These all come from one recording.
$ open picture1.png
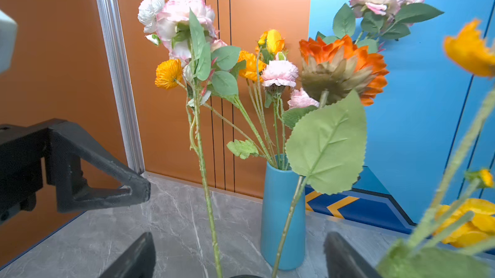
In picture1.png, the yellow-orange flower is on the right.
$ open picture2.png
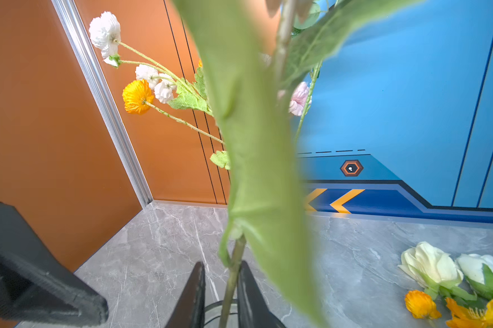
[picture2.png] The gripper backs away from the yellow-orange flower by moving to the right.
